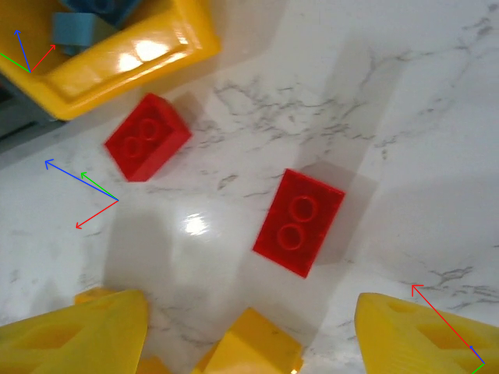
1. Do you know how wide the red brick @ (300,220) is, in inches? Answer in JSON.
{"result_in": 1.2}
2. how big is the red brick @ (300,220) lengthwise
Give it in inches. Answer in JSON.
{"result_in": 1.9}
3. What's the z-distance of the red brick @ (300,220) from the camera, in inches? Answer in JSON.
{"result_in": 6.1}
